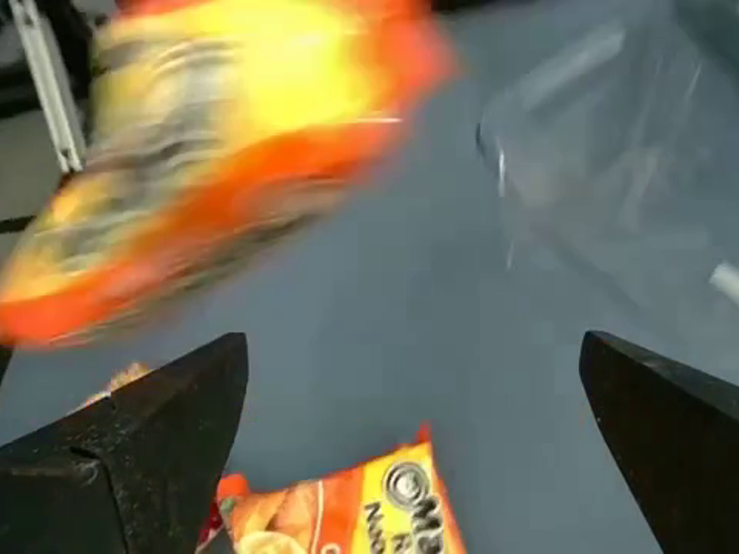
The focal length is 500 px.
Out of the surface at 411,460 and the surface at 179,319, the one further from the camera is the surface at 179,319.
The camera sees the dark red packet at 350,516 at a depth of 230 millimetres.
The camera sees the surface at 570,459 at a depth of 253 millimetres.
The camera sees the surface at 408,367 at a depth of 299 millimetres.
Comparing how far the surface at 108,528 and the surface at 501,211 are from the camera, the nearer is the surface at 108,528.
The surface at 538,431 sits 264 millimetres from the camera.
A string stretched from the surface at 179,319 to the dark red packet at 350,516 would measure 191 millimetres.
